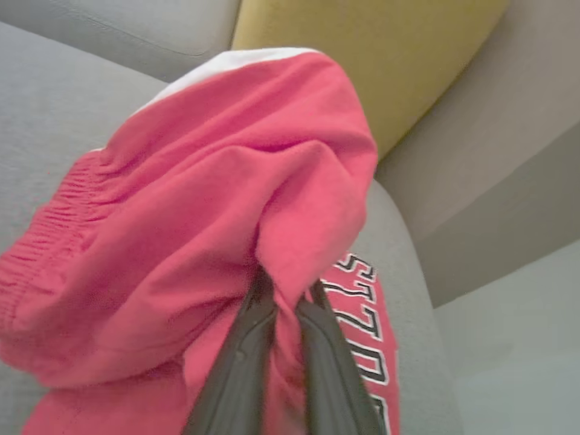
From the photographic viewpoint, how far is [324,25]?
1.261 feet

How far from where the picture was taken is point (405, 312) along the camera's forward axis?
33.7 centimetres

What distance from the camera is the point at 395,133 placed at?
50.5 cm

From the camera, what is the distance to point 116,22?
0.441m

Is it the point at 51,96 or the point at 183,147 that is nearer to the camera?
the point at 183,147

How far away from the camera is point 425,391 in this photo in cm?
28.0

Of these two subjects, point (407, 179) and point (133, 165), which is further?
point (407, 179)

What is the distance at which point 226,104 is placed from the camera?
11.9 centimetres

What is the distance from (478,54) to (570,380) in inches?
19.78

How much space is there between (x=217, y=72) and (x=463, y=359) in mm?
671

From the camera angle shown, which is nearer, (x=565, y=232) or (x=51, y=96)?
(x=51, y=96)

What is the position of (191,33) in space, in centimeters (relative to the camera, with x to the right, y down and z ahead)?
(-16.9, -31.6, 52.7)

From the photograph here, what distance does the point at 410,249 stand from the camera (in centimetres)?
42.8

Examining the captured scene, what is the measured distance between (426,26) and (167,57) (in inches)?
14.62

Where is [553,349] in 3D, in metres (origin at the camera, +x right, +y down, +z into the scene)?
(0.416, 0.208, 0.449)

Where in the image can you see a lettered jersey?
[359,314]

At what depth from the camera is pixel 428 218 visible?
455 mm

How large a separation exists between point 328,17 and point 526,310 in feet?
1.813
